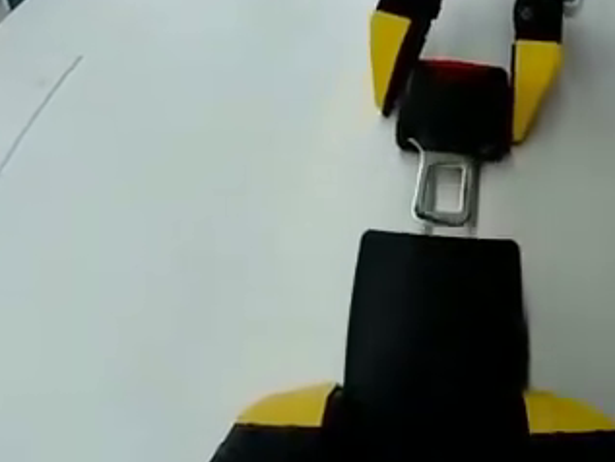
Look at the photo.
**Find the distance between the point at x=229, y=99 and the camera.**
Approximately 0.233 metres.

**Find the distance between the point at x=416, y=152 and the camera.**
Approximately 0.177 metres.

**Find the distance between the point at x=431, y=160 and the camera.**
Approximately 0.166 metres.

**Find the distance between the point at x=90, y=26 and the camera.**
Approximately 0.391 metres.

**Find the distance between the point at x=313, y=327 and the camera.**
Approximately 0.148 metres.

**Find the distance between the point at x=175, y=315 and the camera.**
Approximately 0.165 metres.

